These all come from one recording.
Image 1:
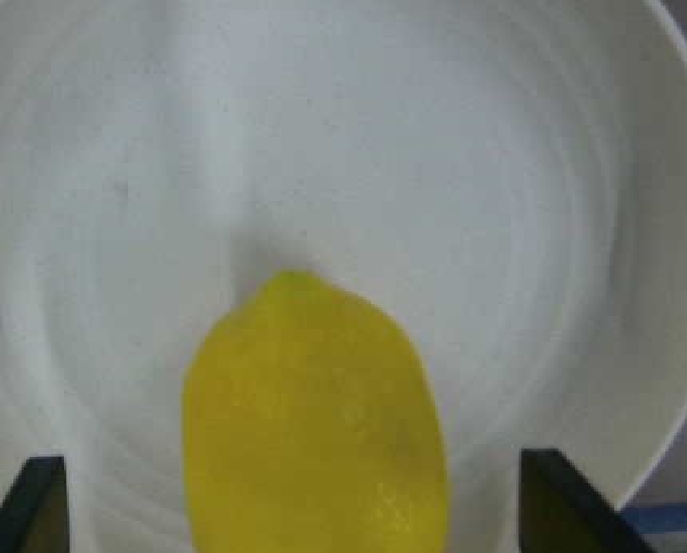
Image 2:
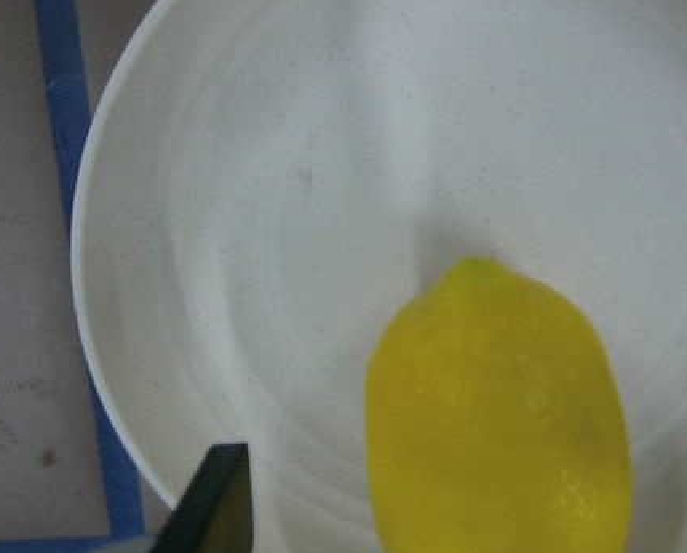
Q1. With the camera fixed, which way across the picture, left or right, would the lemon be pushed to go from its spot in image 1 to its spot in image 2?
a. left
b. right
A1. b

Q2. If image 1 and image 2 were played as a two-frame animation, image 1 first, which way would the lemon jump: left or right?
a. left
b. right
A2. b

